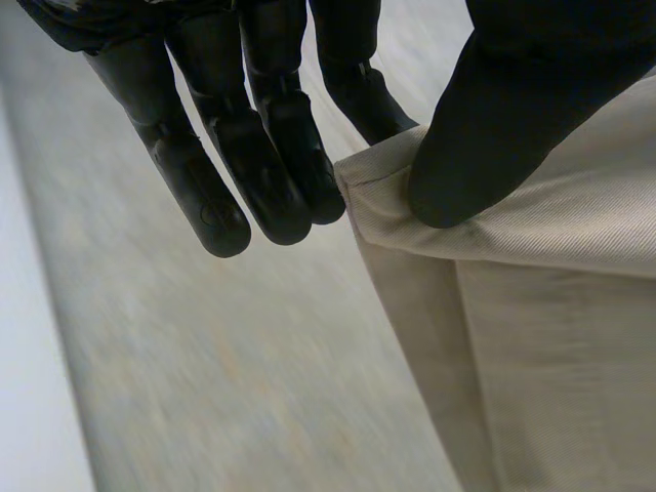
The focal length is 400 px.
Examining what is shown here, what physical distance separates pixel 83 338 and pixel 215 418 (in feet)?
0.80

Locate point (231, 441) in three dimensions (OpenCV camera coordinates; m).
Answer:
(-0.134, 0.263, 0.548)

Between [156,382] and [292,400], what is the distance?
200 mm

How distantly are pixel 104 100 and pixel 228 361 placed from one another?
1.812 ft

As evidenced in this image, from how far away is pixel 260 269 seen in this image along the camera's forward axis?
2.068 ft

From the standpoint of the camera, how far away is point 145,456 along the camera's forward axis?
54.4 centimetres

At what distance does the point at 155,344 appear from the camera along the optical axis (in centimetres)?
59.6

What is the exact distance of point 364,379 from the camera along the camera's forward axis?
0.57 m

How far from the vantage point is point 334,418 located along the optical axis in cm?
55.4

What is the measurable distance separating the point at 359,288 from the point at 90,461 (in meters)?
0.44

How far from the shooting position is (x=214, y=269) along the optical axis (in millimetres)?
632

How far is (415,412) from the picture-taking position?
553mm

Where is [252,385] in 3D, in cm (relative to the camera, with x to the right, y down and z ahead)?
(-10.9, 19.5, 57.2)

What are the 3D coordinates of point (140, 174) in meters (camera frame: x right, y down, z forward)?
(-0.334, -0.133, 0.711)

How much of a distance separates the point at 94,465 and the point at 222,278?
1.003ft

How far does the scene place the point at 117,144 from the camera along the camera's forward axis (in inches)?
28.96

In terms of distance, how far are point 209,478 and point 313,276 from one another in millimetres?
311

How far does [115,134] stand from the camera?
29.17 inches
